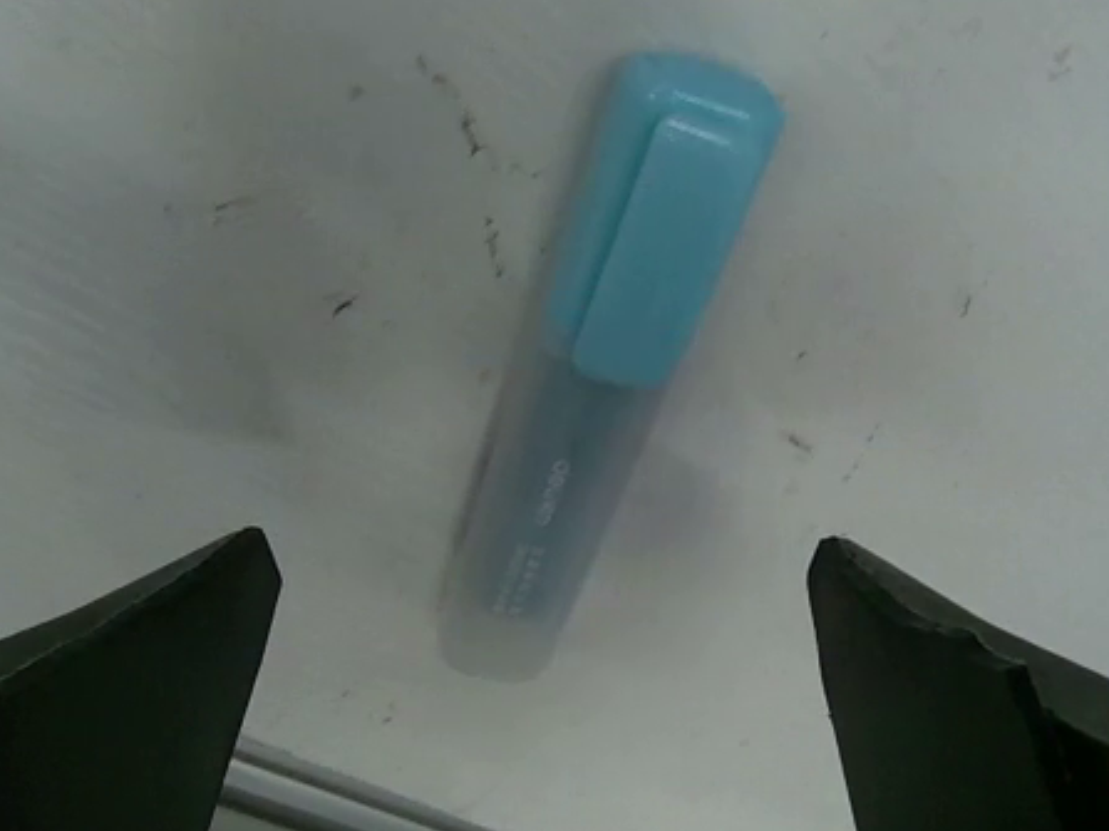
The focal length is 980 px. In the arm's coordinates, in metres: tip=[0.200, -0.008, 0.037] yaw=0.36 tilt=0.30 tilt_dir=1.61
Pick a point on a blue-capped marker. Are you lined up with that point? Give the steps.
Blue-capped marker: pixel (688, 132)
Where the gripper would land: (532, 464)
Gap right in the picture: about 0.020 m
Gap up in the picture: about 0.062 m
Picture right, in the arm's axes = (cos(yaw), sin(yaw)) = (cos(0.36), sin(0.36)) = (0.936, 0.352)
Picture up, in the arm's axes = (-sin(yaw), cos(yaw)) = (-0.352, 0.936)
Move = gap right * picture right + gap up * picture up = 0.020 * (0.936, 0.352) + 0.062 * (-0.352, 0.936) = (-0.003, 0.065) m
Target = tip + move = (0.200, -0.008) + (-0.003, 0.065) = (0.197, 0.057) m
Distance to move = sqrt((-0.003)^2 + 0.065^2) = 0.065 m
Lined up (within 0.02 m)? 0.065 >= 0.02, so no
